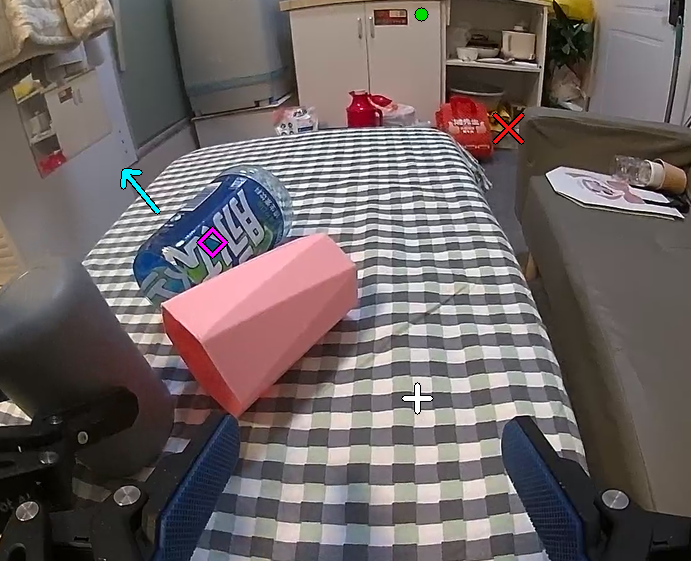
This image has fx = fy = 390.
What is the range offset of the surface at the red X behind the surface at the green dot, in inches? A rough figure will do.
about 12 inches

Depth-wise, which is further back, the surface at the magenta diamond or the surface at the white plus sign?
the surface at the magenta diamond

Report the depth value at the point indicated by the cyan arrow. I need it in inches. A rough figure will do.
about 54 inches

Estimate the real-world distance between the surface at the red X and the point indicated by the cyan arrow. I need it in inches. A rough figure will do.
about 70 inches

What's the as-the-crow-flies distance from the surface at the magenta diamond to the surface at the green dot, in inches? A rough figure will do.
about 68 inches

